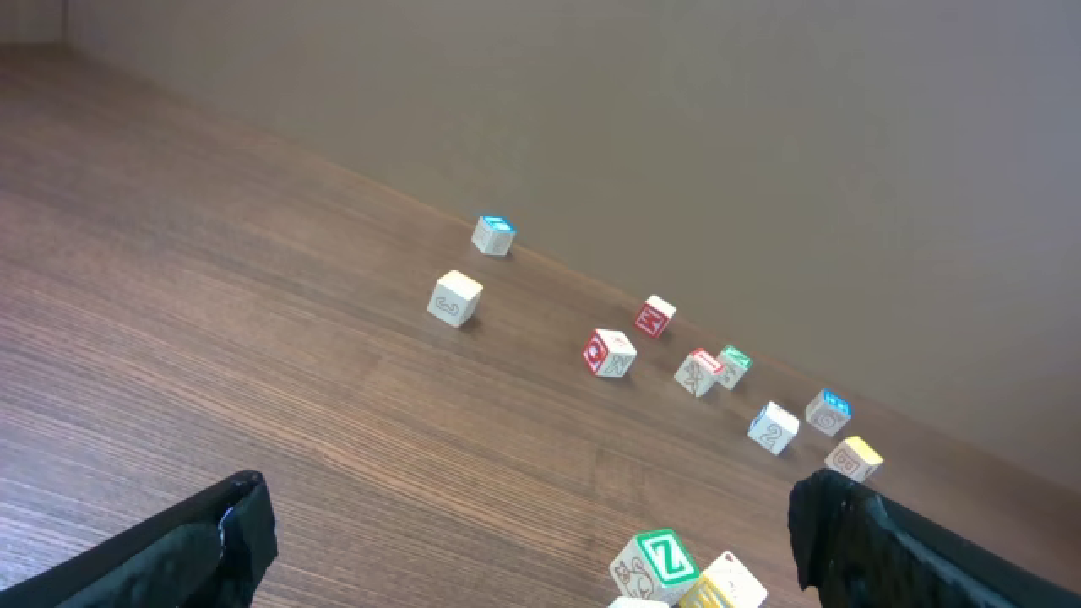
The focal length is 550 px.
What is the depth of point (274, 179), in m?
0.520
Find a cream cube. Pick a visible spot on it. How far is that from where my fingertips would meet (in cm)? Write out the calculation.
Where the fingertips would meet: at (535, 500), depth ~ 9.5 cm
Cream cube: at (456, 296), depth ~ 43.0 cm
Ahead = object depth - fingertip depth = 43.0 - 9.5 = 33.5 cm
Right of the fingertips ~ -6.5 cm
Down from the fingertips ~ -4.1 cm
Straight-line distance = sqrt(ahead**2 + right**2 + down**2) = sqrt(33.5**2 + (-6.5)**2 + (-4.1)**2) = 34.4 cm
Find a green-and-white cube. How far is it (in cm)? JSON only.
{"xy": [654, 571], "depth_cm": 28.1}
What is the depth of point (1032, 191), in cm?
54.8
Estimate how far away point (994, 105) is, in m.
0.516
